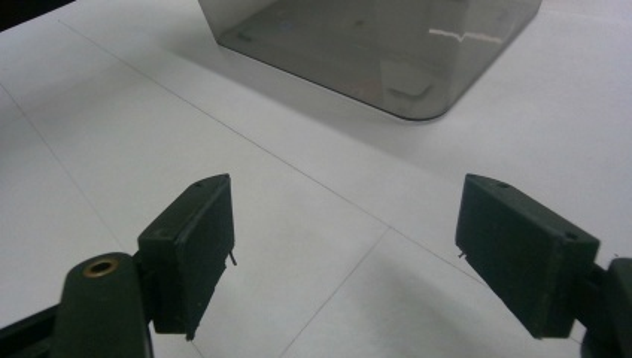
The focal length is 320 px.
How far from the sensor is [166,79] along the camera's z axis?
269 mm

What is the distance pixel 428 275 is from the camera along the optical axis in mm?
131

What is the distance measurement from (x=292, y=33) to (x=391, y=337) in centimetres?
18.0

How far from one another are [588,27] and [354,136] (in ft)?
0.593

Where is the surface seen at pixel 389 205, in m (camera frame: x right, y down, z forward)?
(0.036, 0.012, 0.156)

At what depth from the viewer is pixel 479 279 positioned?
0.127 meters

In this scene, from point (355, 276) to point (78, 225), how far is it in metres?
0.160

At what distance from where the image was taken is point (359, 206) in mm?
158

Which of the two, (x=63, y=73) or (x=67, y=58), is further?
(x=67, y=58)

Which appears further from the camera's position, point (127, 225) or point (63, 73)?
point (63, 73)

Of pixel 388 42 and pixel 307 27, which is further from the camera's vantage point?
pixel 307 27

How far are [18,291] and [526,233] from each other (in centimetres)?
22.2

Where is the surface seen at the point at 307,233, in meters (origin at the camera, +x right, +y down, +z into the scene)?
(-0.003, 0.025, 0.154)

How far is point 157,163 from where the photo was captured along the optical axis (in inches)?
8.07

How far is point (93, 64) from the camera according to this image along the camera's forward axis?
30.8cm

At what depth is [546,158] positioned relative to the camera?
0.514 ft

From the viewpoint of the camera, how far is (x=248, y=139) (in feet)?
0.668

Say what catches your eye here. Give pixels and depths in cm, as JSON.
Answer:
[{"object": "box", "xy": [388, 45], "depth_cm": 16.1}]
